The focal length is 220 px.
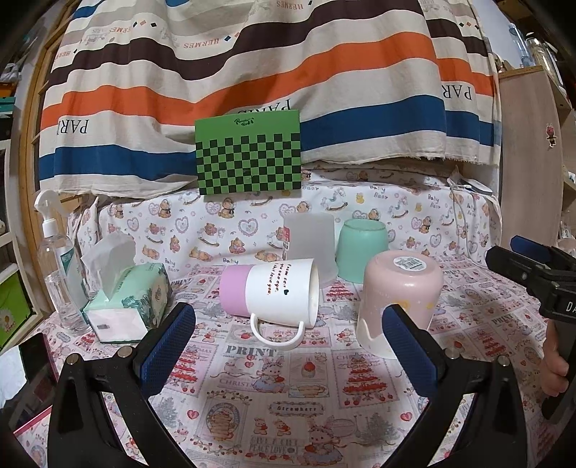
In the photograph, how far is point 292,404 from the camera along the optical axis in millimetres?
148

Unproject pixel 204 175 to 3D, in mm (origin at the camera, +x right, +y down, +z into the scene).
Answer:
(-138, -109, 344)

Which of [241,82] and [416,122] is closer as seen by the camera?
[416,122]

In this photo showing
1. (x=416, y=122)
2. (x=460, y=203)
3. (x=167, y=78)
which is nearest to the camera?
(x=416, y=122)

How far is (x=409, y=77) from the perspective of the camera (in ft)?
0.857

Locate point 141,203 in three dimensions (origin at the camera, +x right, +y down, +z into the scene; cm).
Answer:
(-29.7, -7.6, 37.8)

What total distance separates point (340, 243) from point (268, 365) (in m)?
0.230

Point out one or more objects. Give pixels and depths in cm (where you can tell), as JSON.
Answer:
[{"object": "desk", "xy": [288, 396], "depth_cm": 15.7}, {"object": "lilac base band", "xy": [234, 290]}]

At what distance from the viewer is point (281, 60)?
35.6 cm

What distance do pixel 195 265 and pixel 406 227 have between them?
1.414 feet

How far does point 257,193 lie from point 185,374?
299mm

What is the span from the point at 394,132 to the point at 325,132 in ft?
0.448

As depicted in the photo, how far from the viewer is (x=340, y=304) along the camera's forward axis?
0.291 m

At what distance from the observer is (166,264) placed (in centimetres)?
41.1

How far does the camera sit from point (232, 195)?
1.236 ft

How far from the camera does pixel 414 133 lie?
301 mm

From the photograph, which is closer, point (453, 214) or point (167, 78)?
point (167, 78)

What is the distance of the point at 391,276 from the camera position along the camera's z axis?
7.02 inches
